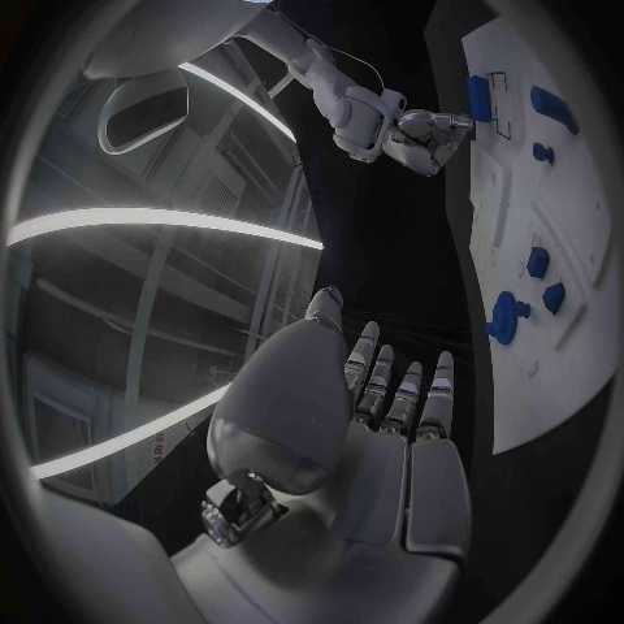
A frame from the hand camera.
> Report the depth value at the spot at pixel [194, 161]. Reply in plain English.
It's about 5.4ft away.
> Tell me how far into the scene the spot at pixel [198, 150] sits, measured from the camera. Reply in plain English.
Maybe 5.4ft.
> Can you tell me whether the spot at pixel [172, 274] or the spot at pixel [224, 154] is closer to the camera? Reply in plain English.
The spot at pixel [172, 274] is nearer the lens.
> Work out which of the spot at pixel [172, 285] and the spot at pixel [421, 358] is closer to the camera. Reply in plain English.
The spot at pixel [421, 358].
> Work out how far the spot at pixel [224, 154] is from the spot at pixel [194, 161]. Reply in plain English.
Around 1.6ft.
